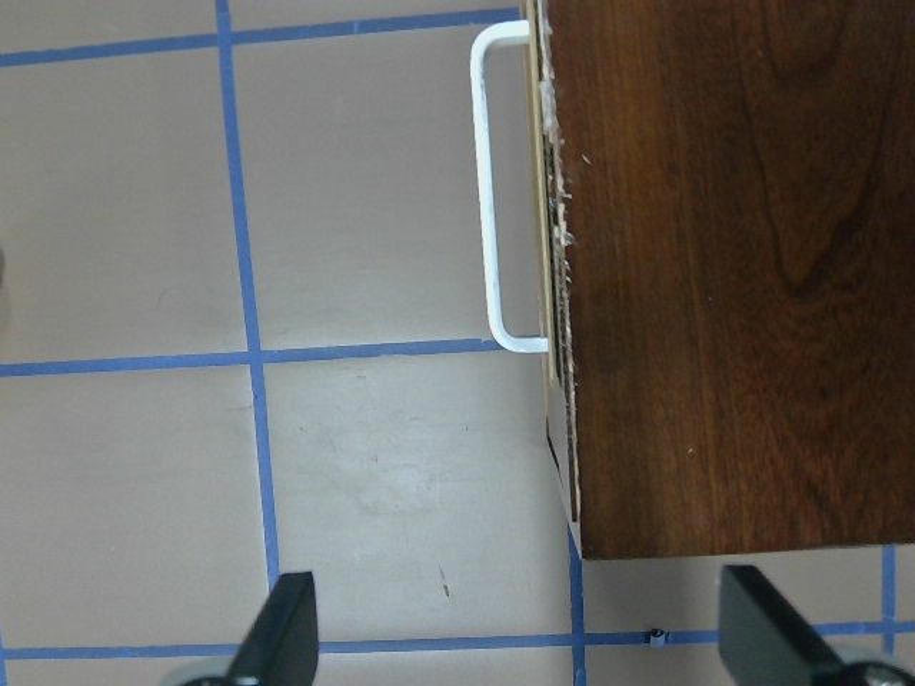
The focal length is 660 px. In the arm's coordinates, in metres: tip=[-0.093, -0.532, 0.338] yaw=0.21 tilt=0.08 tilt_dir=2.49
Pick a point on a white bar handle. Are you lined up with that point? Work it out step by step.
White bar handle: at (503, 35)
Spot straight below the gripper: (503, 394)
Error right in the image ≈ 0.002 m
Error up in the image ≈ 0.204 m
Image right, in the arm's axes = (cos(yaw), sin(yaw)) = (cos(0.21), sin(0.21)) = (0.978, 0.208)
Image up, in the arm's axes = (-sin(yaw), cos(yaw)) = (-0.208, 0.978)
Move = error right * image right + error up * image up = 0.002 * (0.978, 0.208) + 0.204 * (-0.208, 0.978) = (-0.040, 0.200) m
Target = tip + move = (-0.093, -0.532) + (-0.040, 0.200) = (-0.133, -0.332) m
Distance to move = sqrt((-0.040)^2 + 0.200^2) = 0.204 m
Lined up (within 0.02 m)? 0.204 >= 0.02, so no
